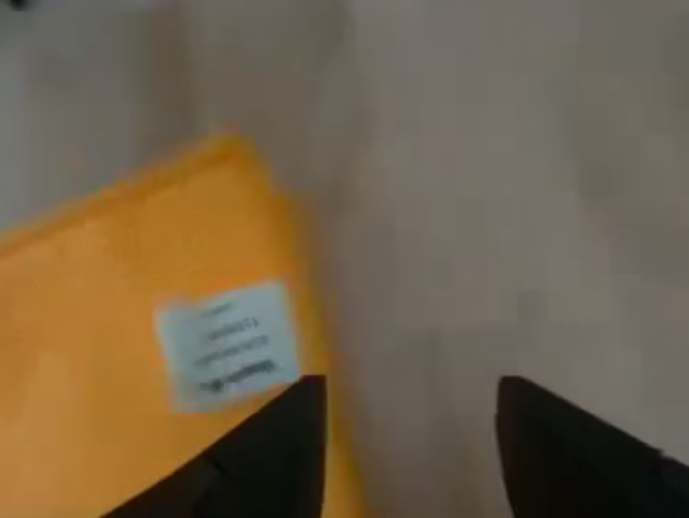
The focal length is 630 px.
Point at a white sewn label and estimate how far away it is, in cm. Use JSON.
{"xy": [224, 345], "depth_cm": 13.7}
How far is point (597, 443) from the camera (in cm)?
7.9
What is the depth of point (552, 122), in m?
0.148
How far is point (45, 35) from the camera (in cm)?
17.1
